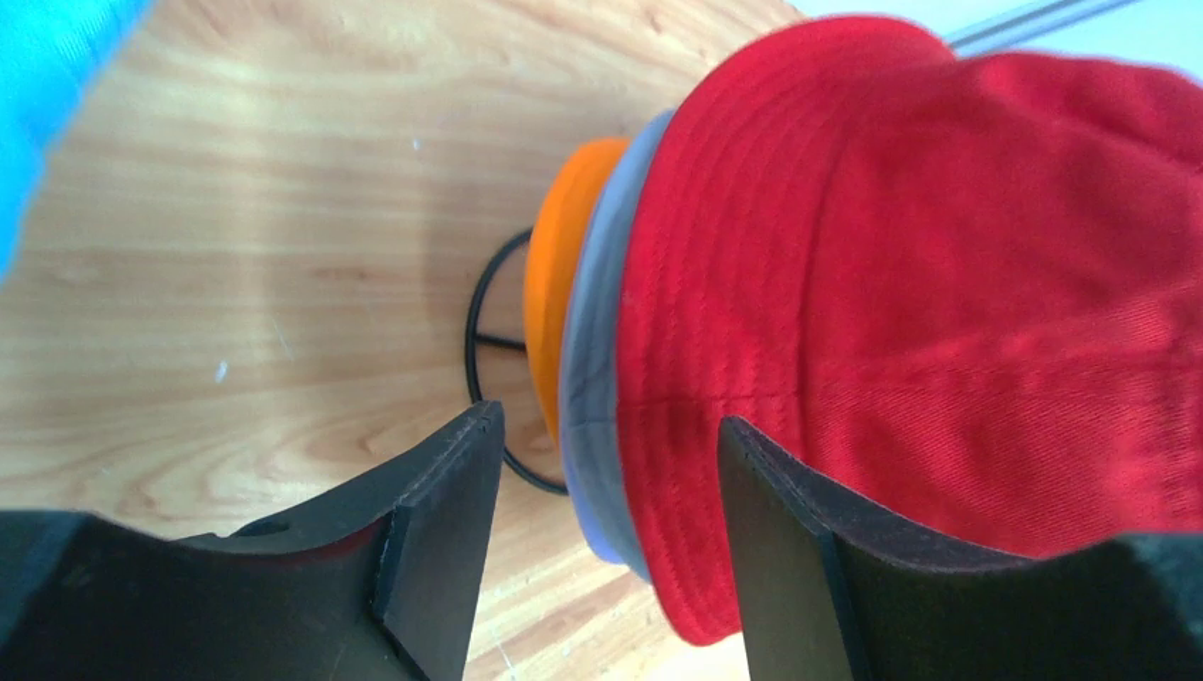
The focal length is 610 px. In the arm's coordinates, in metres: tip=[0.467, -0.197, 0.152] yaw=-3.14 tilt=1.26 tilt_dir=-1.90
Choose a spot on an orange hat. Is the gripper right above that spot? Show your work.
Orange hat: at (565, 212)
Spot straight below the gripper: (365, 447)
Gap right in the picture: about 0.008 m
Gap up in the picture: about 0.068 m
Picture right, in the arm's axes = (cos(yaw), sin(yaw)) = (cos(-3.14), sin(-3.14)) = (-1.000, -0.002)
Picture up, in the arm's axes = (-sin(yaw), cos(yaw)) = (0.002, -1.000)
Move = gap right * picture right + gap up * picture up = 0.008 * (-1.000, -0.002) + 0.068 * (0.002, -1.000) = (-0.008, -0.068) m
New position = tip + move = (0.467, -0.197) + (-0.008, -0.068) = (0.459, -0.265) m
Distance to move = sqrt((-0.008)^2 + (-0.068)^2) = 0.068 m
Lined up (within 0.02 m)? 0.068 >= 0.02, so no
